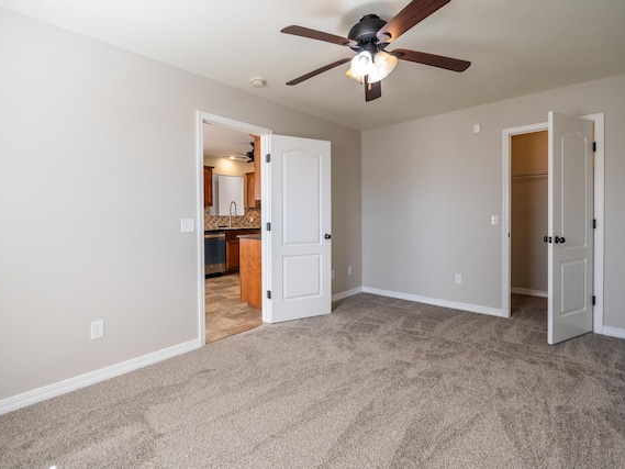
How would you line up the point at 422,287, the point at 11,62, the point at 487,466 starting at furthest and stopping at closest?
the point at 422,287, the point at 11,62, the point at 487,466

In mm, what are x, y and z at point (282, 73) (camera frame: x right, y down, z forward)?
(-274, -1472, 2953)

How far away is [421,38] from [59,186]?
9.10 ft

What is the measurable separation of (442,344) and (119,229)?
9.60 ft

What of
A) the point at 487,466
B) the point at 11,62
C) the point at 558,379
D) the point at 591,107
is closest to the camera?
the point at 487,466

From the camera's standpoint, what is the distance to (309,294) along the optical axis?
12.7 ft

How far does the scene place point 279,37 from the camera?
2.39 meters

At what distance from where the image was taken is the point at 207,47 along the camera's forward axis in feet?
8.17

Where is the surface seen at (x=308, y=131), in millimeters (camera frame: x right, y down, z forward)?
(-62, -1318, 4145)

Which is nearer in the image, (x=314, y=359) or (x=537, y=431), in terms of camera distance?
(x=537, y=431)

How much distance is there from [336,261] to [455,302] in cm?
163

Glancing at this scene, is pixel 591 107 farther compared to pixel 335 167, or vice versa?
pixel 335 167

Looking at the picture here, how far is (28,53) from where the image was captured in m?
2.01

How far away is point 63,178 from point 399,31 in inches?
92.6

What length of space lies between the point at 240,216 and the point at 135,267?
5272 mm

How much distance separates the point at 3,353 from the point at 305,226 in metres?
2.75

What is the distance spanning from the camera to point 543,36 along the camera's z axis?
7.97ft

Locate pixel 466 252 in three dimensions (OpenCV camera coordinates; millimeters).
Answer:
(1931, 221, 4161)

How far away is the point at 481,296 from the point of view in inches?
159

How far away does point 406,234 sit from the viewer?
183 inches

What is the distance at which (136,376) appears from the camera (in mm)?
2412

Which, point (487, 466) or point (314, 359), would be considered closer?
point (487, 466)

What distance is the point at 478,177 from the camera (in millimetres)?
4027
